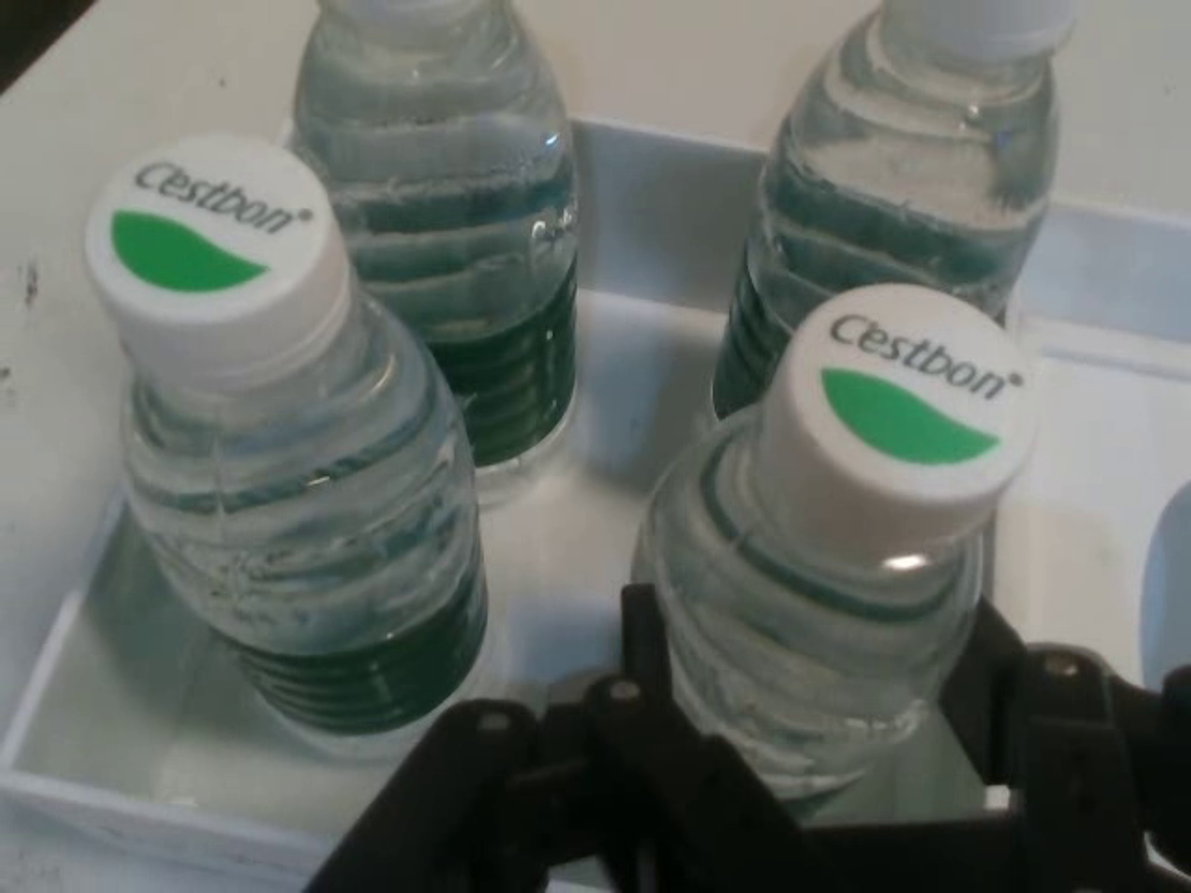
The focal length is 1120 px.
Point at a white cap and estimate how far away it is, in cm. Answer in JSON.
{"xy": [216, 259], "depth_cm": 14.3}
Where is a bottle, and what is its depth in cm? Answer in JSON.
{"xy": [912, 166], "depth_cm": 21.8}
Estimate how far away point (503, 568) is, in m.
0.323
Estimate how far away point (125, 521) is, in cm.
24.8
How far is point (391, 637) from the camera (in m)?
0.217
